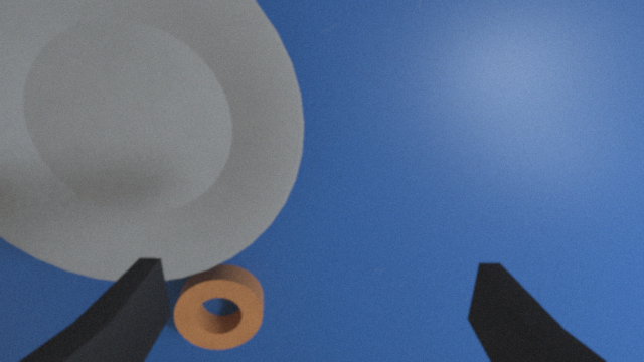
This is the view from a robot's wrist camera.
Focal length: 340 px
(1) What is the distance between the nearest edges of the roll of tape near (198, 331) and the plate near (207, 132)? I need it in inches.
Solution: 0.3 in.
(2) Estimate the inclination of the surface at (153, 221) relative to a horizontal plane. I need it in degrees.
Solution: 21 deg.
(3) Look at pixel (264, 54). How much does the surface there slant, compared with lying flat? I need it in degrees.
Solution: 17 deg.
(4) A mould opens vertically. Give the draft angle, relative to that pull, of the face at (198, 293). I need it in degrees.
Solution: 90 deg.
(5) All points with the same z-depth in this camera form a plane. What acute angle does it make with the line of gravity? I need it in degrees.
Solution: 69 deg.
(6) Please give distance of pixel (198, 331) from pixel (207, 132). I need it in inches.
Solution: 5.6 in.
